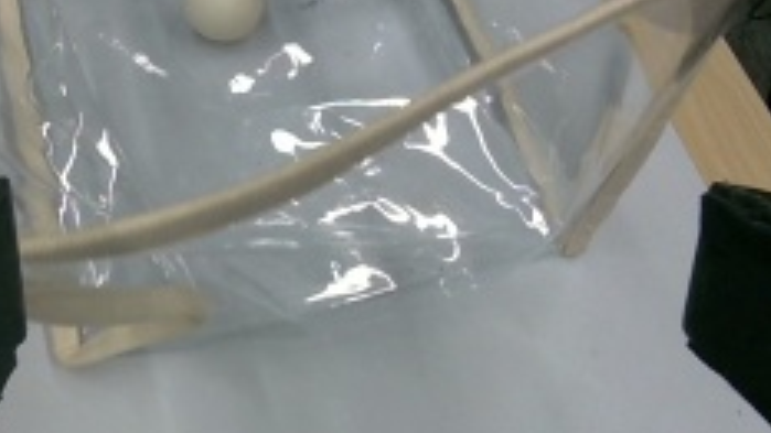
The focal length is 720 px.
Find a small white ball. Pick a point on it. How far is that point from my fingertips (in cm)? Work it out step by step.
Where the fingertips would meet: at (350, 206), depth ≈ 11.2 cm
Small white ball: at (226, 1), depth ≈ 37.3 cm
Forward = object depth - fingertip depth = 37.3 - 11.2 = 26.1 cm
Right of the fingertips ≈ -4.3 cm
Down from the fingertips ≈ -9.1 cm
Total distance = √(forward² + right² + down²) = √(26.1² + (-4.3)² + (-9.1)²) = 28.0 cm
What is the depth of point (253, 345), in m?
0.30
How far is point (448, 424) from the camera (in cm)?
30.3
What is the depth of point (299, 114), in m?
0.36
